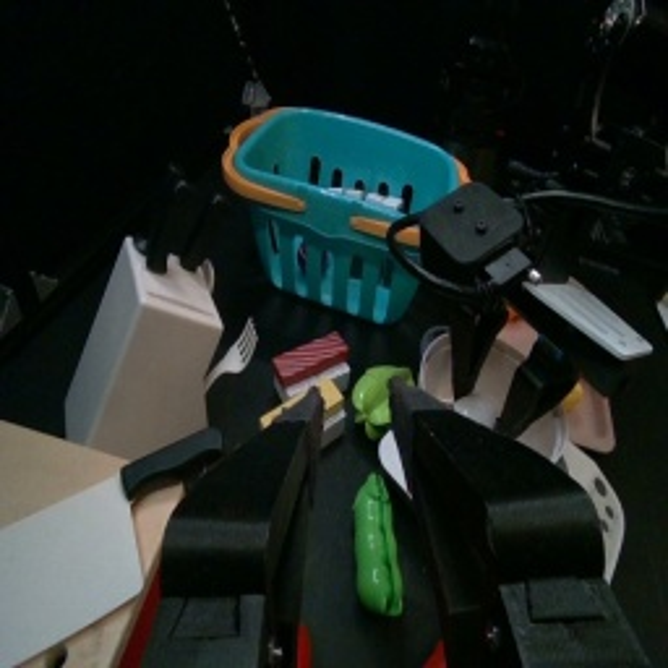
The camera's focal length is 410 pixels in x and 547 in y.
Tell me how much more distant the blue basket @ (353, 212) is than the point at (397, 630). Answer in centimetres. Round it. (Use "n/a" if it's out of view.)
~12 cm
